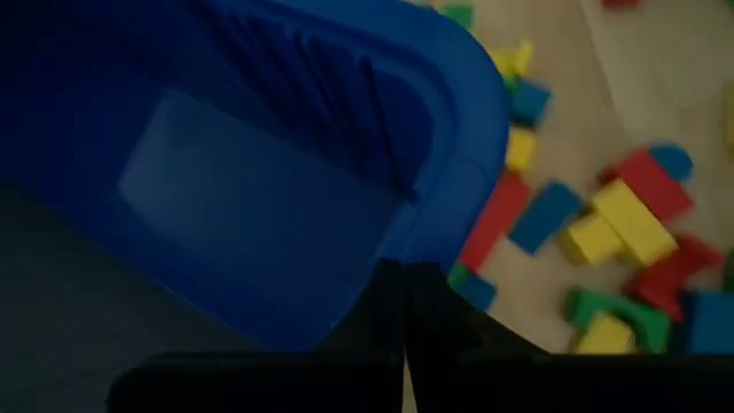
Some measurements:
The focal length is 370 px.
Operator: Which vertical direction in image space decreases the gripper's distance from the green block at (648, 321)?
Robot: down
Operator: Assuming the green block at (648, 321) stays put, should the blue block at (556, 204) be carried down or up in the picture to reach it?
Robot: down
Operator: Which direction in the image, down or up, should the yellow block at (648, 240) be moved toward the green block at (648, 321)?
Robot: down
